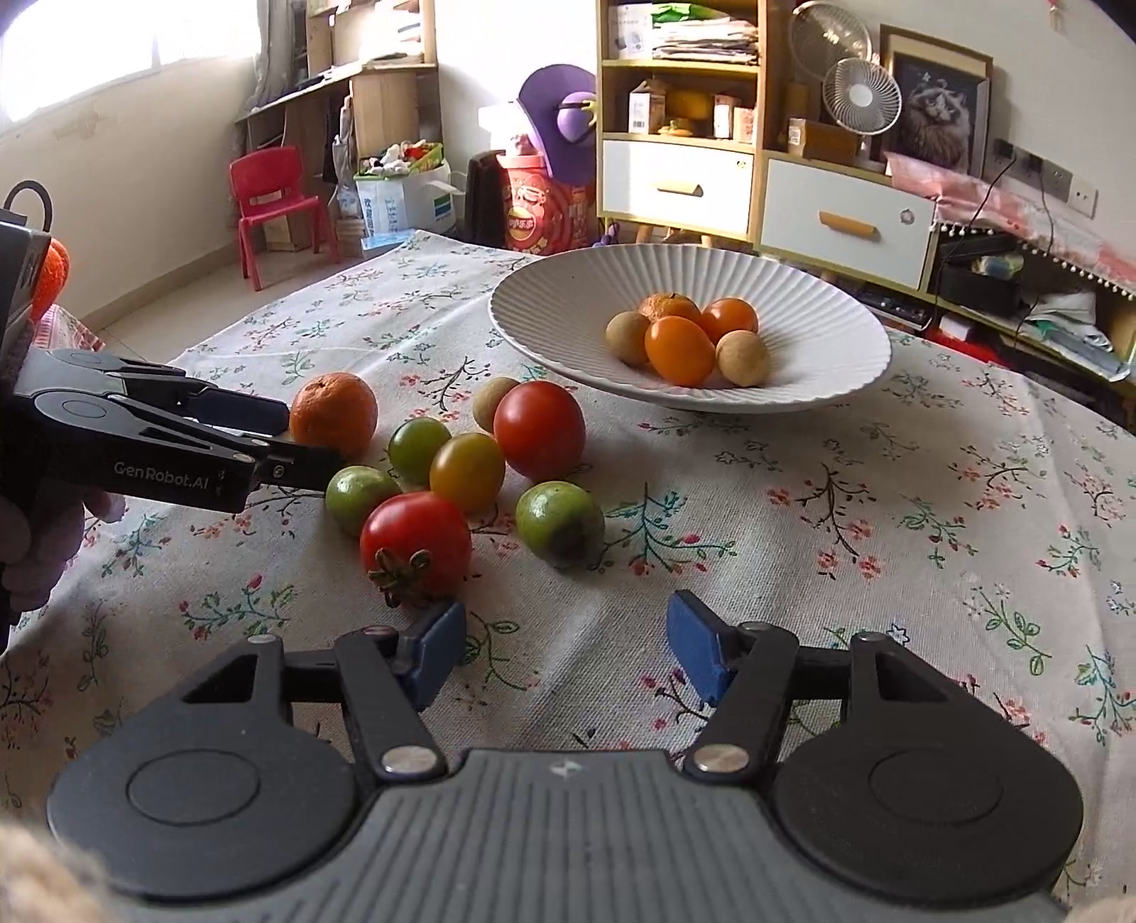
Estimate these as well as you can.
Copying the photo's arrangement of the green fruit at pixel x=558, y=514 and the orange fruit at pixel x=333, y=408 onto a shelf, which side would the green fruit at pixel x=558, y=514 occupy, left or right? Right.
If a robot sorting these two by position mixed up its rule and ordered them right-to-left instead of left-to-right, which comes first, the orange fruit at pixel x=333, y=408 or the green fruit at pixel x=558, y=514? The green fruit.
